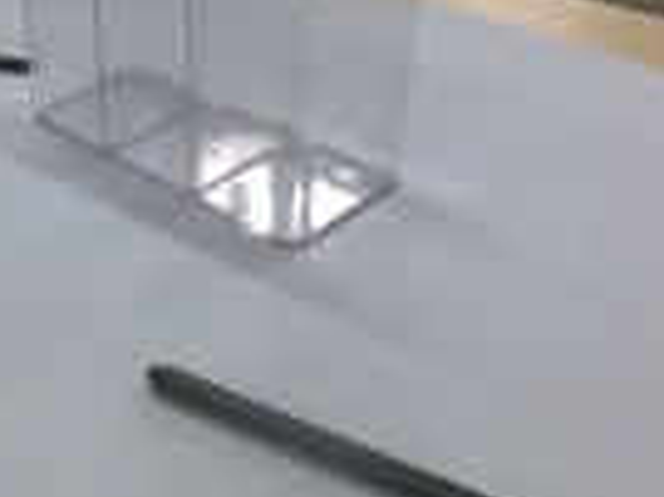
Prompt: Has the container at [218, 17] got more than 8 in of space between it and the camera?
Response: Yes.

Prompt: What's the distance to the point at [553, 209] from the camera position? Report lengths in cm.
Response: Approximately 35.4 cm.

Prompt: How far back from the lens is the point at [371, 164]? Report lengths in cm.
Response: 34.0 cm, roughly.

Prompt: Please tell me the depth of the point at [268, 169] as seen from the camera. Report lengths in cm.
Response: Estimated at 31.5 cm.

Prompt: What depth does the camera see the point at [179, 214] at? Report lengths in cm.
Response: The point at [179, 214] sits about 33.9 cm away.

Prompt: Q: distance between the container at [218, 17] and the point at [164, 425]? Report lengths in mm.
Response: Close to 114 mm.

